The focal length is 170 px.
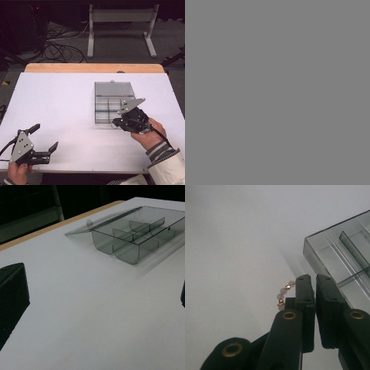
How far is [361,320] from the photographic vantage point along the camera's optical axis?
62mm

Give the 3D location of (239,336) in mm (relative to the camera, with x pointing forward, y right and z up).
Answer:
(193, -41, -66)

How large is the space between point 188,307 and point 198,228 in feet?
0.378

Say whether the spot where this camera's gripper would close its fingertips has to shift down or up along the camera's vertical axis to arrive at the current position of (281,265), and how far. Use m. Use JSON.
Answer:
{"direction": "up", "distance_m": 0.023}

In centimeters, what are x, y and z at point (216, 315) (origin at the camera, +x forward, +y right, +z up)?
(20.3, -7.1, -4.4)

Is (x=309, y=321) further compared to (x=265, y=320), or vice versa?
(x=265, y=320)

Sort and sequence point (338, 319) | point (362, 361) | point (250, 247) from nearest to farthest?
point (362, 361) < point (338, 319) < point (250, 247)

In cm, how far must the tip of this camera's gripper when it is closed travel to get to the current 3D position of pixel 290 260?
12.3

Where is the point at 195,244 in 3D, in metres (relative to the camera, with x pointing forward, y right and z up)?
(0.242, -0.112, 0.045)

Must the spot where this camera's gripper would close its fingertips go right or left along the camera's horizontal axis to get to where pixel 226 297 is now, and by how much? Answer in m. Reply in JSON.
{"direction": "left", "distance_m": 0.082}

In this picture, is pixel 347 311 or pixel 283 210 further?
pixel 283 210

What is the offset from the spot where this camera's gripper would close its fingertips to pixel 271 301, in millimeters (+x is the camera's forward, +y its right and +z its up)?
(97, -27, -22)

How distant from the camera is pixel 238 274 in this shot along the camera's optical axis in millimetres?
223

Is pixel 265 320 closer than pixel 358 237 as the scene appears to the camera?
Yes

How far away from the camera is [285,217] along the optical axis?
259 mm

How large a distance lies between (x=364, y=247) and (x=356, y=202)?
0.092 meters

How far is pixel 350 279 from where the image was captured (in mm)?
212

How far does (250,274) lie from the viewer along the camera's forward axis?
0.223 metres

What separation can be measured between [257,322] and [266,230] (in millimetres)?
134

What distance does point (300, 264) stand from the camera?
0.227 m

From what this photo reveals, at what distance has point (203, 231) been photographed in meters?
0.251

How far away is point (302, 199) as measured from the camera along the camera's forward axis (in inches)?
10.79

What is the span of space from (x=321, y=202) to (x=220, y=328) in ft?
0.792

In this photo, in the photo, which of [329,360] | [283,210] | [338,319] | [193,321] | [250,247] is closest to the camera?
[338,319]

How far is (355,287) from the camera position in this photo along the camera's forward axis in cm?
21.0

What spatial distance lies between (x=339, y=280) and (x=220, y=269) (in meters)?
0.157
